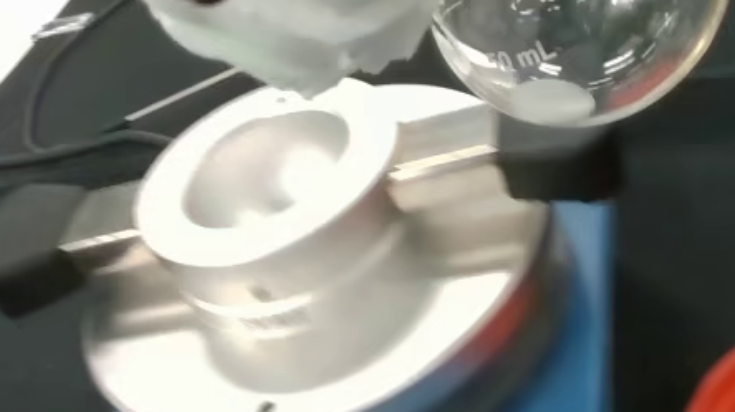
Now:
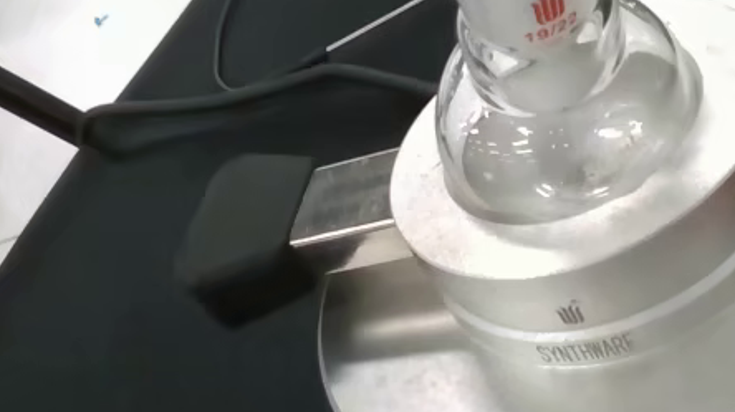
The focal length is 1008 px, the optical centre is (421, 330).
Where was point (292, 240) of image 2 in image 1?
[62, 245]
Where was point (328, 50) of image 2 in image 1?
[129, 119]
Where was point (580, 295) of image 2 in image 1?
[266, 277]
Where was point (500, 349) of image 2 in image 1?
[218, 324]
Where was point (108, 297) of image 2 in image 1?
out of view
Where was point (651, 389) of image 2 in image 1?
[318, 346]
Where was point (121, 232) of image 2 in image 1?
out of view
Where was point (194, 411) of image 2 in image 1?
out of view
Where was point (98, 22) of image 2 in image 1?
out of view
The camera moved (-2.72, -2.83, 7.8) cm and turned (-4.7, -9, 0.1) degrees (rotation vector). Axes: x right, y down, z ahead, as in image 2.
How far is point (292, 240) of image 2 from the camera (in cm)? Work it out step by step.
Same point in image 1: (62, 245)
Lens distortion: small
Corrected for the turn = (62, 245) rotated by (4.7, 9, -0.1) degrees = (230, 167)
Disparity in y = 167 − 240 = -73 px
Pixels from centre = 167 − 330 = -163 px
Depth = (focal length × move down − pixels from centre × move ahead) ÷ disparity = (1008 × (-2.83) − (-163) × 7.8) ÷ (-73) = (-2852.64 − (-1271.4)) ÷ (-73) = -1581.24 ÷ (-73) = 21.7 cm
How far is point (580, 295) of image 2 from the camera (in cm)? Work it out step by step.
Same point in image 1: (266, 277)
Lens distortion: small
Corrected for the turn = (266, 277) rotated by (4.7, 9, -0.1) degrees = (425, 195)
Disparity in x = 425 − 580 = -155 px
Pixels from centre = 425 − 421 = 4 px
Depth = (focal length × move right − pixels from centre × move ahead) ÷ disparity = (1008 × (-2.72) − 4 × 7.8) ÷ (-155) = (-2741.76 − 31.2) ÷ (-155) = -2772.96 ÷ (-155) = 17.9 cm
